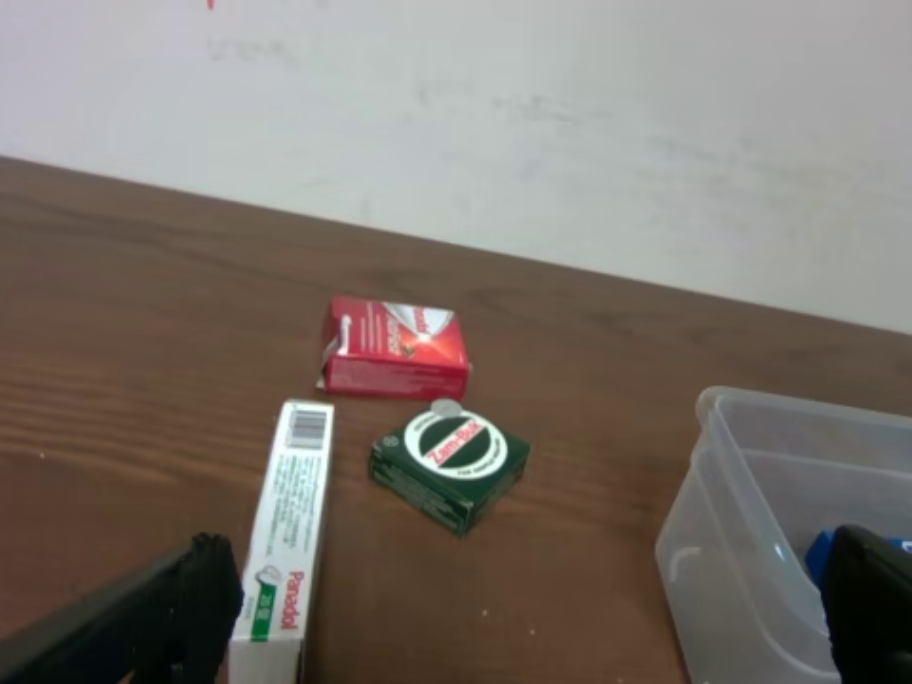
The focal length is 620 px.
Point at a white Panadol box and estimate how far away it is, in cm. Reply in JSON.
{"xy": [285, 540], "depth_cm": 22.6}
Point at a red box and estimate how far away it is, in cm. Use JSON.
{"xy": [394, 344], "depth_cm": 38.5}
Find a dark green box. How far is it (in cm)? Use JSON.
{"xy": [449, 462], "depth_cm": 31.9}
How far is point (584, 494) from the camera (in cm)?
36.1
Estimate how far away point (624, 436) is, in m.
0.419
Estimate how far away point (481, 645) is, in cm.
26.6
